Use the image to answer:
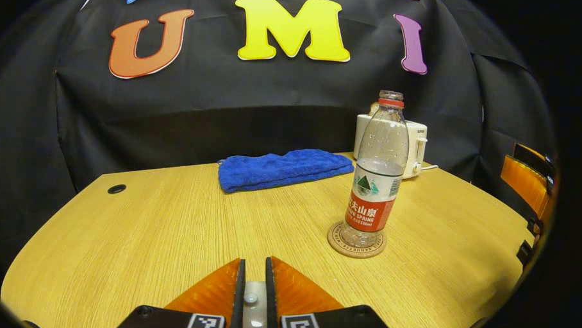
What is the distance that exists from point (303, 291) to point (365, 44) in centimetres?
76.3

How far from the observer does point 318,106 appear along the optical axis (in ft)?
1.96

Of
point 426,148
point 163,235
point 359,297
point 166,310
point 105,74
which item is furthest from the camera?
point 426,148

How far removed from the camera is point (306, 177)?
485 millimetres

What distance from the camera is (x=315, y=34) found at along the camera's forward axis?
0.52 meters

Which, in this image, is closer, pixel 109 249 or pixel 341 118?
pixel 109 249

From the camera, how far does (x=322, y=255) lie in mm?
243

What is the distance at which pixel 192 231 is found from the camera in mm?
277

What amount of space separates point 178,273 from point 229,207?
184 millimetres

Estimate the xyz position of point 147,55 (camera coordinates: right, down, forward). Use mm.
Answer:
(-415, -400, 431)

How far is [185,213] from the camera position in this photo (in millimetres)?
325

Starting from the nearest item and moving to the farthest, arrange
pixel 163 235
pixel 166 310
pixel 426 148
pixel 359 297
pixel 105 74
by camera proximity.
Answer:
1. pixel 166 310
2. pixel 359 297
3. pixel 163 235
4. pixel 105 74
5. pixel 426 148

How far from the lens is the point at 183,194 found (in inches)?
15.55

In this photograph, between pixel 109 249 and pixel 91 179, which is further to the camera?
pixel 91 179

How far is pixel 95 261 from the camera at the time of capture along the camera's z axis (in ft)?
0.51

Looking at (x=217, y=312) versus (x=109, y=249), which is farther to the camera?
(x=109, y=249)

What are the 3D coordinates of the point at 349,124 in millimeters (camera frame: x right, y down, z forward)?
(194, -146, 642)

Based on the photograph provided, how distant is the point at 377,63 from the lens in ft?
1.93

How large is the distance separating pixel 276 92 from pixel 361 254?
1.649 ft

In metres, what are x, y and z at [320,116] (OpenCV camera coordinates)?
(0.092, -0.164, 0.606)

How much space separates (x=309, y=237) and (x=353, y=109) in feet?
1.65

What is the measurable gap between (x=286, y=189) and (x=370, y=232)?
0.24 metres

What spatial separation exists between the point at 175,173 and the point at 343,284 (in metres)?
0.52
